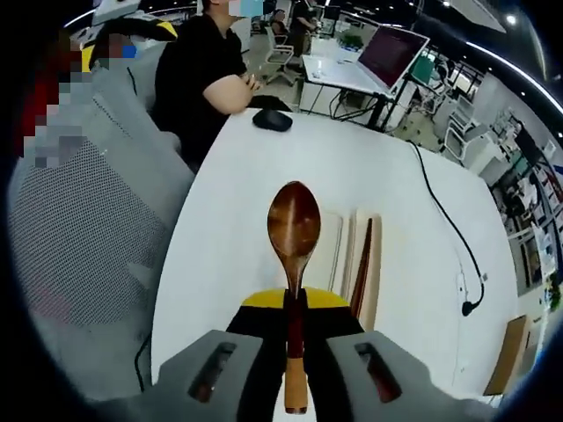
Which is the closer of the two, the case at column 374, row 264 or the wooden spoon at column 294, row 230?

The wooden spoon.

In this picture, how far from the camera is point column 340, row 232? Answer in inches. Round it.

12 inches.

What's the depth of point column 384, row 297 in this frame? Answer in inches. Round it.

9 inches.

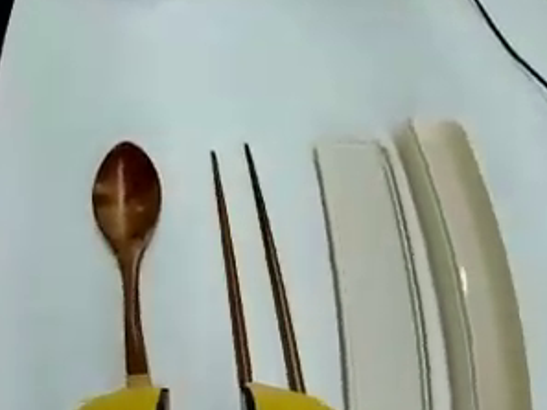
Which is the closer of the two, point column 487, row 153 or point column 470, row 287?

Point column 470, row 287.

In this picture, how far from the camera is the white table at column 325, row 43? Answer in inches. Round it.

12 inches.

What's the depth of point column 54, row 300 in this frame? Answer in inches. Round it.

7 inches.

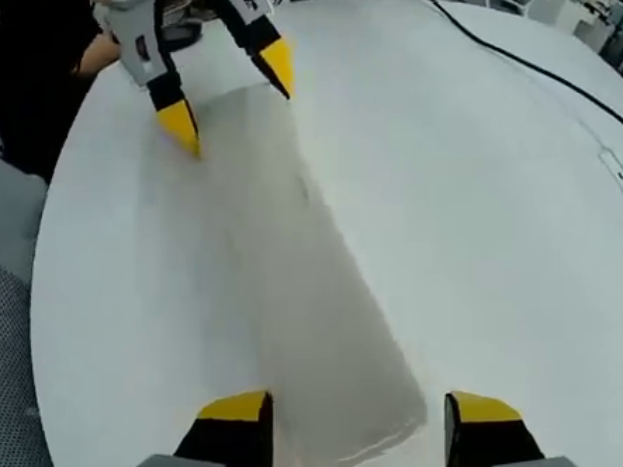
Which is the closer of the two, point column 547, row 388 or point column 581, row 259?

Point column 547, row 388.

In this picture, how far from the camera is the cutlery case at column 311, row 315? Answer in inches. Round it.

5 inches.

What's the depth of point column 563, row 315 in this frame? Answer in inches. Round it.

5 inches.

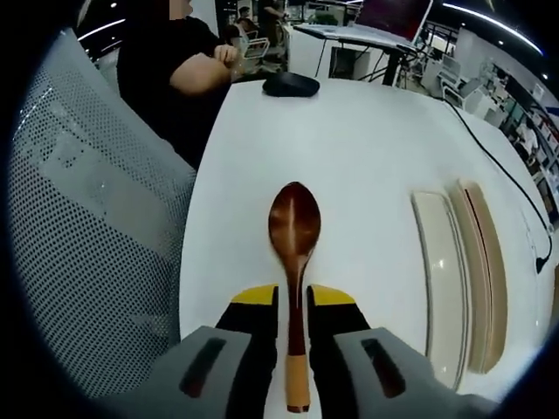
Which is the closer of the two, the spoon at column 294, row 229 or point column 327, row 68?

The spoon at column 294, row 229.

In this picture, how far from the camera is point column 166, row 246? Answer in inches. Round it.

6 inches.

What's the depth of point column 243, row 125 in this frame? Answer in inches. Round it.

9 inches.

